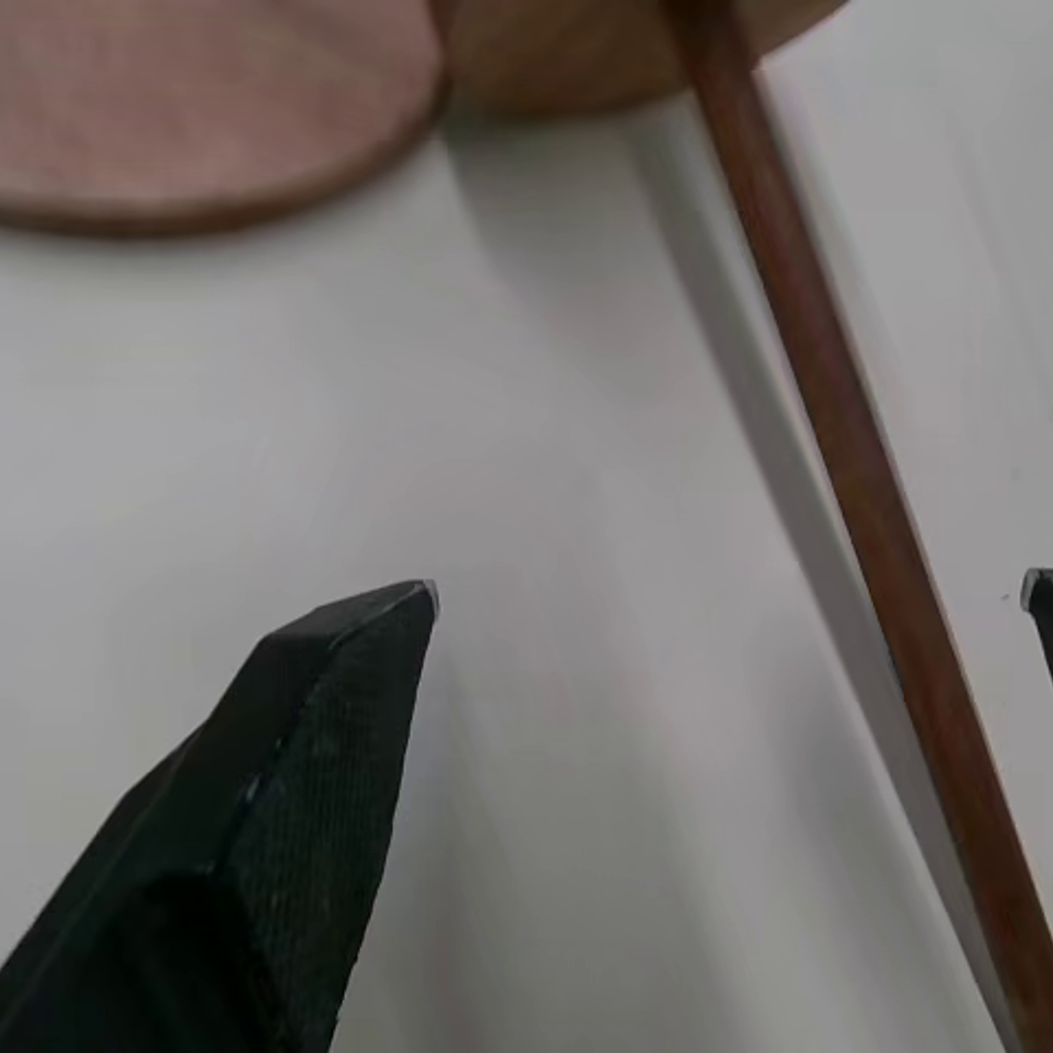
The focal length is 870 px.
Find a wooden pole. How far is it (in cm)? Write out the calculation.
Position in the image: (709, 34)
Edges: (849, 535), (907, 514)
Apparent size = √((907 - 849)² + (535 - 514)²) = 62 px
Actual size ≈ 1.1 cm
Depth = focal length · actual size / apparent size = 870 · 1.1 / 62 = 15.4 cm
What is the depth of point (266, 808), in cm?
6.1
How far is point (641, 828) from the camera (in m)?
0.15
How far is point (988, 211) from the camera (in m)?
0.25
